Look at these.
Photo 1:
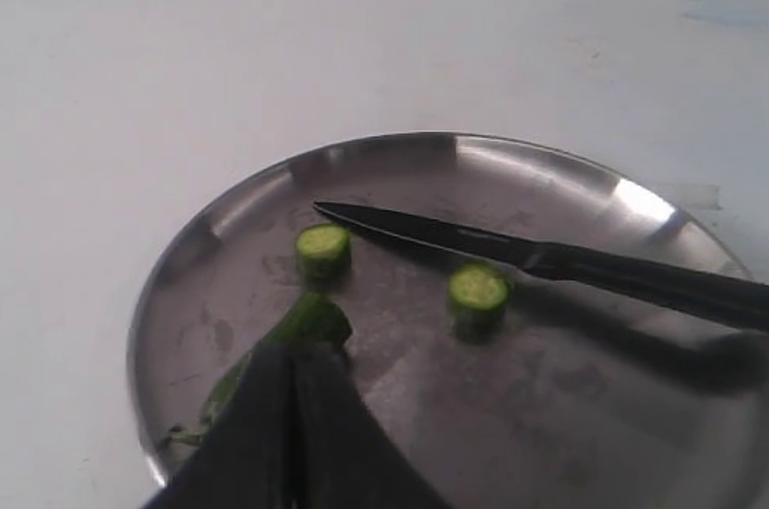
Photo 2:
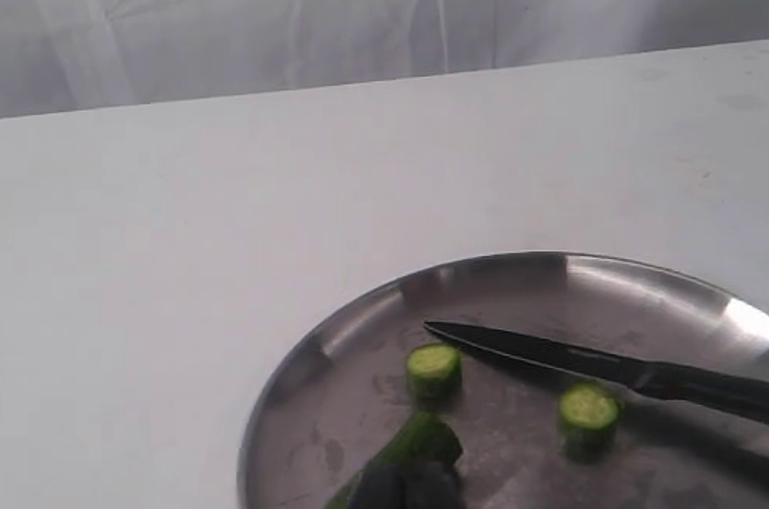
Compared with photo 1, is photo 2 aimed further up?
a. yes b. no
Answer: a
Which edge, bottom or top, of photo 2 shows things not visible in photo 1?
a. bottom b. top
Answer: b
